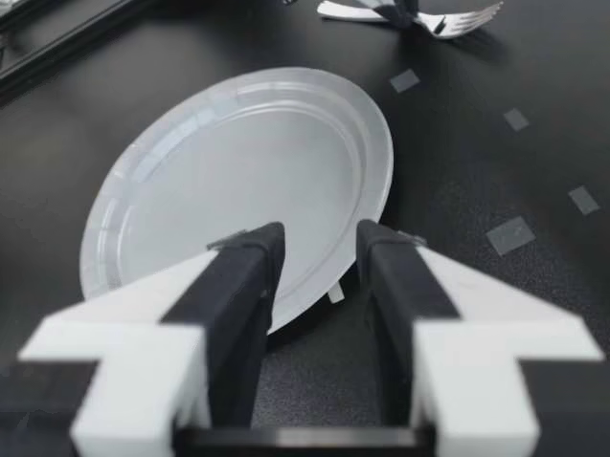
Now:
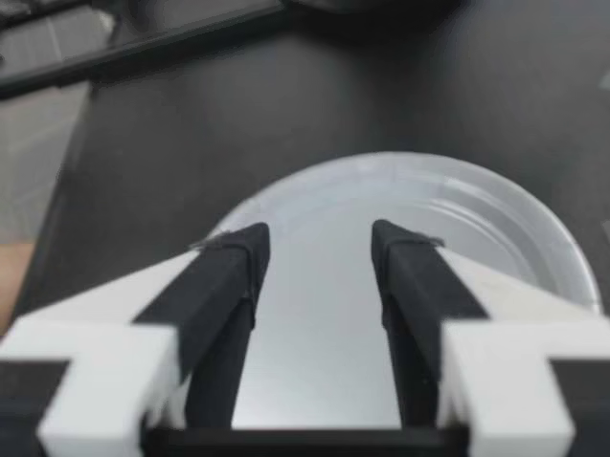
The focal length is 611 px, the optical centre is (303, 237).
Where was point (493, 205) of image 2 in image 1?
[309, 89]
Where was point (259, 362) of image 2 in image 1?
[157, 248]
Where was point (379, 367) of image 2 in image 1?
[243, 220]
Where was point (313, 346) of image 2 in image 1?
[194, 224]
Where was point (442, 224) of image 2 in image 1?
[276, 114]
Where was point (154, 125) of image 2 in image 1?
[47, 121]
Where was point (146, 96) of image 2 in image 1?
[37, 102]
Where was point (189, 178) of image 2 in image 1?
[82, 148]
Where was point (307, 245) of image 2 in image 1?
[180, 161]
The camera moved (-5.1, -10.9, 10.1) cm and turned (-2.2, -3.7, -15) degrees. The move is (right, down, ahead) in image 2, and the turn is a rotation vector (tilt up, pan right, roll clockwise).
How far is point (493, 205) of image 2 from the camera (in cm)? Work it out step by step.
In image 1: (309, 89)
Lens distortion: small
Without the rotation = (309, 89) rotated by (2.2, 3.7, 15) degrees = (390, 75)
Parallax in y = 75 − 205 = -130 px
Pixels from centre = 75 − 237 = -162 px
Depth = (focal length × move down − pixels from centre × move ahead) ÷ parallax = (611 × (-10.9) − (-162) × 10.1) ÷ (-130) = (-6659.9 − (-1636.2)) ÷ (-130) = -5023.7 ÷ (-130) = 38.6 cm
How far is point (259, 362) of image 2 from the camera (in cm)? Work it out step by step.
In image 1: (157, 248)
Lens distortion: small
Without the rotation = (157, 248) rotated by (2.2, 3.7, 15) degrees = (203, 192)
Parallax in y = 192 − 362 = -170 px
Pixels from centre = 192 − 237 = -45 px
Depth = (focal length × move down − pixels from centre × move ahead) ÷ parallax = (611 × (-10.9) − (-45) × 10.1) ÷ (-170) = (-6659.9 − (-454.5)) ÷ (-170) = -6205.4 ÷ (-170) = 36.5 cm
